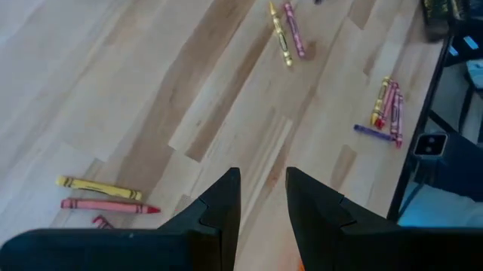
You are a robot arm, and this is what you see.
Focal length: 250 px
In the left-right direction, the yellow crayon located at (76, 184) is displaced from the claw by 0.177m to the left.
The displacement from the fingertips to the pink crayon located at (289, 16) in the end-effector frame is 0.056m to the right, 0.101m up and 0.295m forward.
The lateral offset of the pink-red crayon located at (71, 203) from the gripper fingertips is 0.182m to the left.
Viewed through the wrist-mounted camera, the yellow crayon located at (76, 184) is displaced vertically from the gripper's boresight by 0.071m down.
Viewed through the wrist-mounted camera, the pink-red crayon located at (71, 203) is displaced vertically from the gripper's boresight by 0.089m down.
The camera is separated from the yellow crayon located at (76, 184) by 0.243m.
